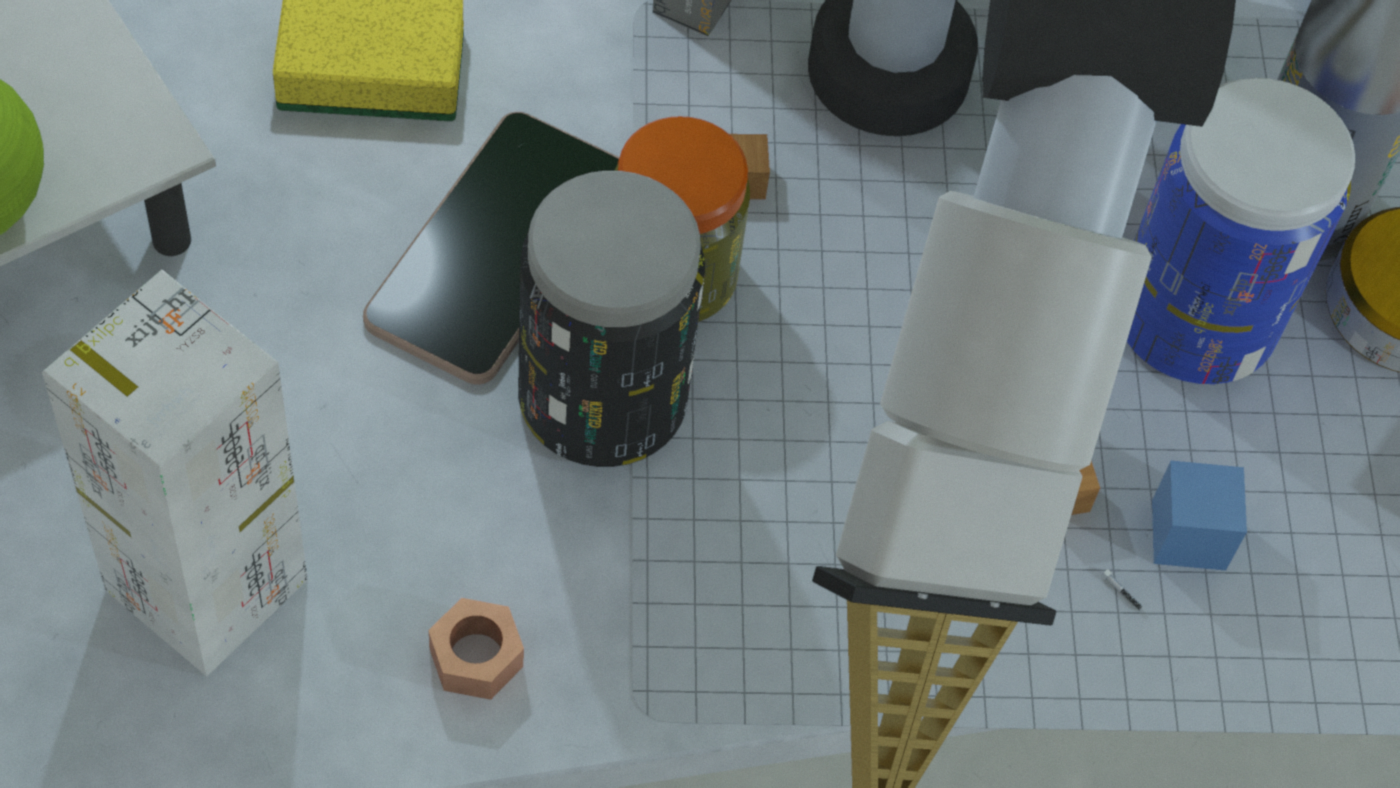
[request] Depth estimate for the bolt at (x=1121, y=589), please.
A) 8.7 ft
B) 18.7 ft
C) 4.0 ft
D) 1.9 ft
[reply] C
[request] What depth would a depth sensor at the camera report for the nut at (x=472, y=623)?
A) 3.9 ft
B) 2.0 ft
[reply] A
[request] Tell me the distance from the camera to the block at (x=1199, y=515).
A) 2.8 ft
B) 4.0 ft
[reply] B
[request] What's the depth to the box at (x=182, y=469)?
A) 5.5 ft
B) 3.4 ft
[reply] B
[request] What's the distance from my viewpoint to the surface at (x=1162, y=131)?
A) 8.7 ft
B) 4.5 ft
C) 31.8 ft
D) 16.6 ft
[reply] B
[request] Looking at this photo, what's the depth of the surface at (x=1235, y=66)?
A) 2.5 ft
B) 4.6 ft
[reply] B
